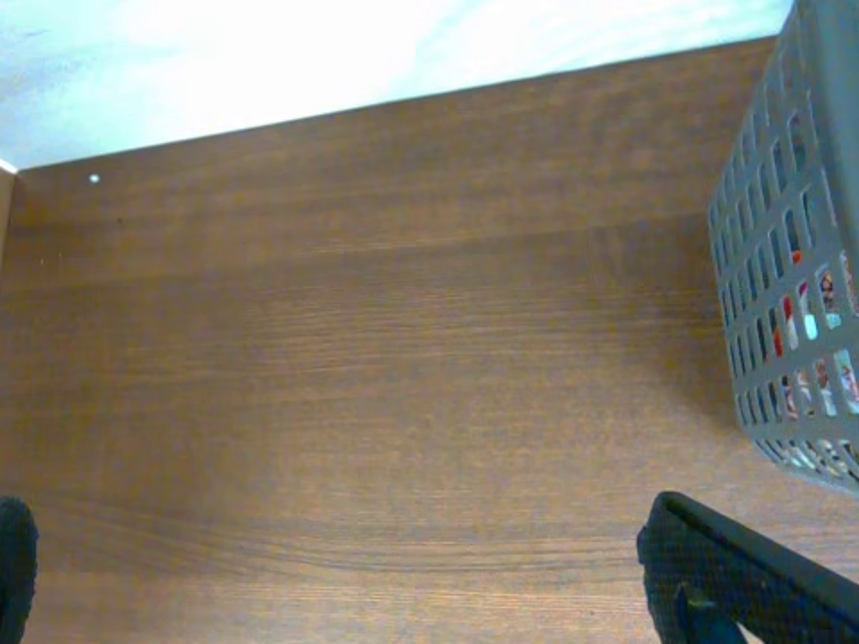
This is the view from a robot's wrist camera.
**Question:** For the next grasp on the basket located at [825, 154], shift left or shift right? Tell me briefly.
**Answer:** Right.

**Question:** Approach-axis distance from fingertips to the basket, please. Tell me briefly.
**Answer:** 13.6 centimetres more.

